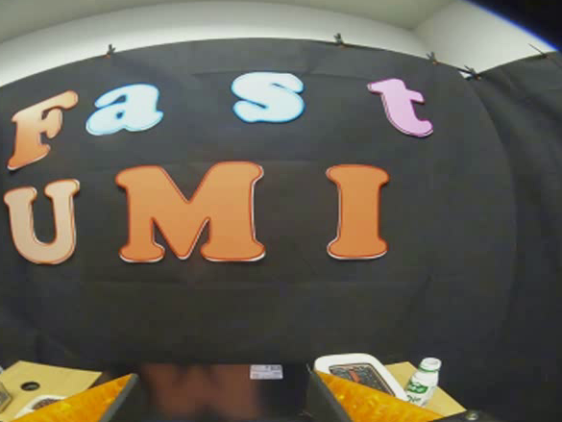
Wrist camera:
Checking: how far is the green label from my camera right now, in meters? Just the number. 0.449
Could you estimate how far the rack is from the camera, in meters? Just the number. no rack in this image
How far away from the viewer does the spot at (x=21, y=151) sit, in meters? Just the number. 0.753
